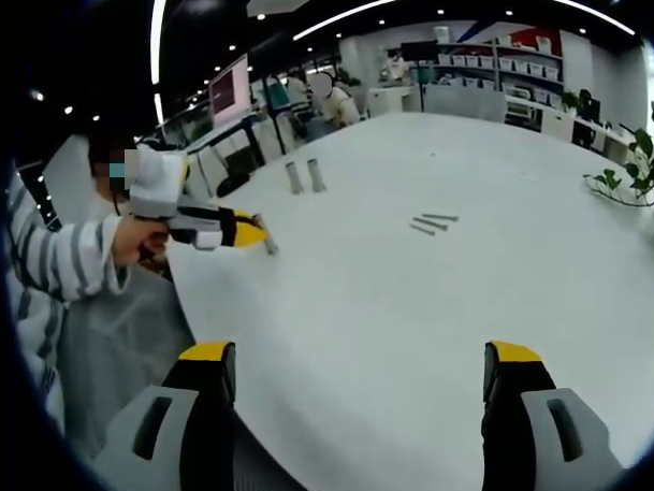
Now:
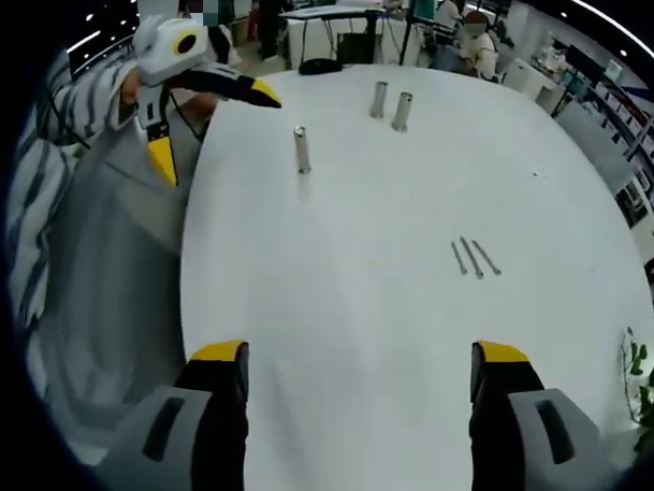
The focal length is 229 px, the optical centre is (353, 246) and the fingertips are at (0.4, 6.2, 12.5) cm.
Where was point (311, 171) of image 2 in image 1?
[279, 249]
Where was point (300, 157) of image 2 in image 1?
[266, 242]
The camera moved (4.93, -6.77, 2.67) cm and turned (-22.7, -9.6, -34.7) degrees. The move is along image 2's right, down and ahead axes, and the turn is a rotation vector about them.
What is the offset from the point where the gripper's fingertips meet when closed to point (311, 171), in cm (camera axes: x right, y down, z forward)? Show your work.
In image 1: (279, 249)
Lens distortion: small
Corrected for the turn = (279, 249) rotated by (22.7, 9.6, 34.7) degrees = (353, 125)
Disparity in y = 125 − 171 = -46 px
Pixels from centre = 125 − 246 = -121 px
Depth = (focal length × move down − pixels from centre × move ahead) ÷ disparity = (229 × (-6.77) − (-121) × 2.67) ÷ (-46) = (-1550.33 − (-323.07)) ÷ (-46) = -1227.26 ÷ (-46) = 26.7 cm
Right of the camera ≈ -5.0 cm
Down from the camera ≈ -9.2 cm
From the fingertips = (right, down, depth) − fingertips = (-5.0, -9.2, 26.7) − (0.4, 6.2, 12.5) = (-5.4, -15.4, 14.2) cm
Is that point where the fingertips would close? no
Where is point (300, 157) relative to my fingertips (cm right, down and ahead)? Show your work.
In image 1: (266, 242)
Lens distortion: small
Corrected for the turn = (266, 242) rotated by (22.7, 9.6, 34.7) degrees = (345, 110)
Disparity in y = 110 − 157 = -47 px
Pixels from centre = 110 − 246 = -136 px
Depth = (focal length × move down − pixels from centre × move ahead) ÷ disparity = (229 × (-6.77) − (-136) × 2.67) ÷ (-47) = (-1550.33 − (-363.12)) ÷ (-47) = -1187.21 ÷ (-47) = 25.3 cm
Right of the camera ≈ -6.3 cm
Down from the camera ≈ -10.6 cm
From the fingertips = (right, down, depth) − fingertips = (-6.3, -10.6, 25.3) − (0.4, 6.2, 12.5) = (-6.7, -16.8, 12.8) cm
Is that point where the fingertips would close? no
